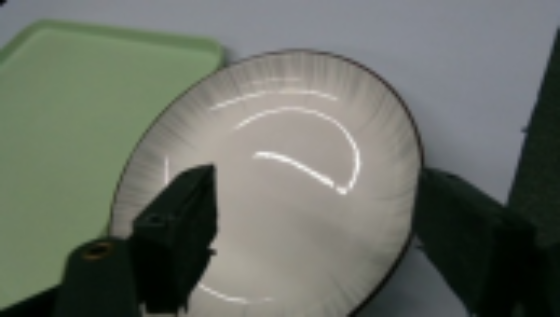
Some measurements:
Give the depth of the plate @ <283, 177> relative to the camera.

approximately 19.3 centimeters

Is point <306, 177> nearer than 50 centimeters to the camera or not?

yes

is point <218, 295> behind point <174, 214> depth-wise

yes

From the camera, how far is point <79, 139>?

approximately 28.7 centimeters

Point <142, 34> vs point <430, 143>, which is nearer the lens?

point <430, 143>

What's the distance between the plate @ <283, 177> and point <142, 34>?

approximately 24.5 centimeters

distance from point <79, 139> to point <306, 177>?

approximately 22.7 centimeters

